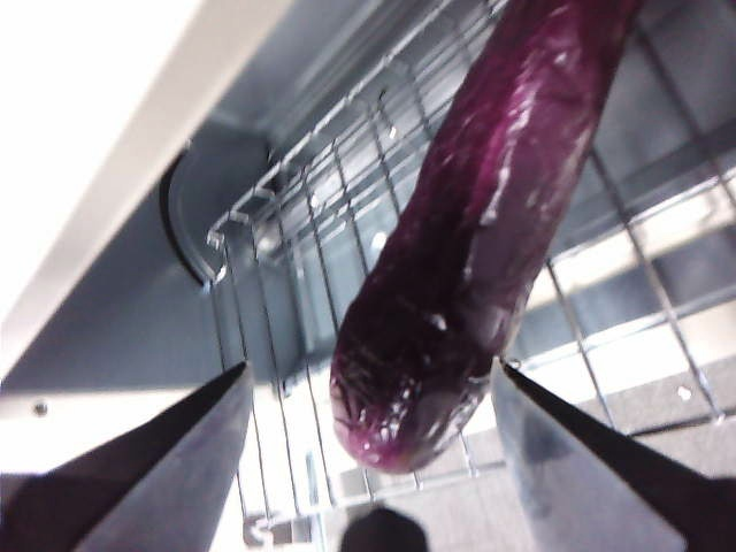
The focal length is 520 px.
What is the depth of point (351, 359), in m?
0.139
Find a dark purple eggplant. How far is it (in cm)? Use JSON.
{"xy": [482, 230], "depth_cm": 13.1}
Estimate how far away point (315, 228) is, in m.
0.309
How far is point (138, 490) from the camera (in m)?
0.077
